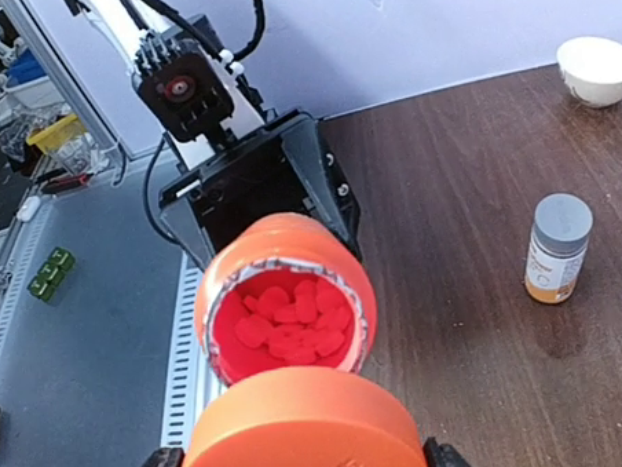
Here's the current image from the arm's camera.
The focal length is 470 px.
For this image, determine the depth of the point at x=508, y=396. In centimetres, please.
Depth: 38.1 cm.
checking depth order, the point at x=296, y=340 or the point at x=509, y=61 nearer the camera?
Closer: the point at x=296, y=340
Work out how far the point at x=222, y=276 is from the camera's viewpoint. In centimetres, please.
Roughly 14.1 cm.
Say the depth of the point at x=435, y=338. In centimetres, please.
Maybe 44.1 cm.
